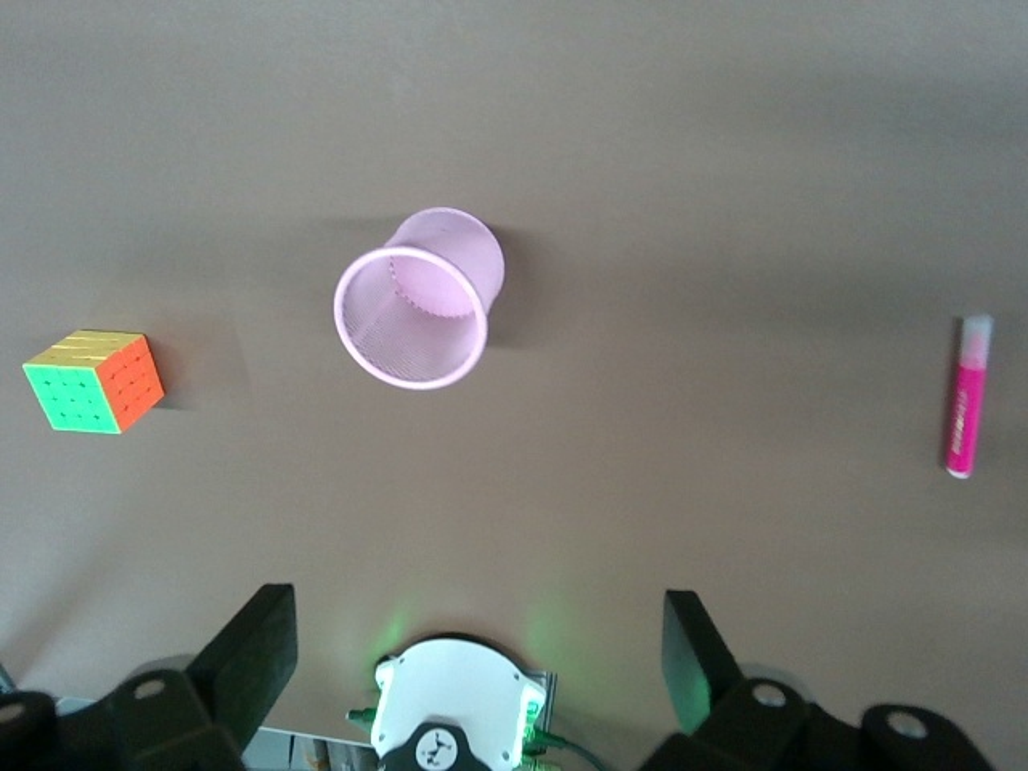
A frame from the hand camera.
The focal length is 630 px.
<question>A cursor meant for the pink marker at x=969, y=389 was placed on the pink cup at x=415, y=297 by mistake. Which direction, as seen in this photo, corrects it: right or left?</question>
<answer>right</answer>
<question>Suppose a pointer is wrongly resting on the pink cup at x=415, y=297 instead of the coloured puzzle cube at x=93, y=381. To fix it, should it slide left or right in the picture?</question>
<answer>left</answer>
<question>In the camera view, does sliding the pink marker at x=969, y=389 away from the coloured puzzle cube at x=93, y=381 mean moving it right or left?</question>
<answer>right</answer>
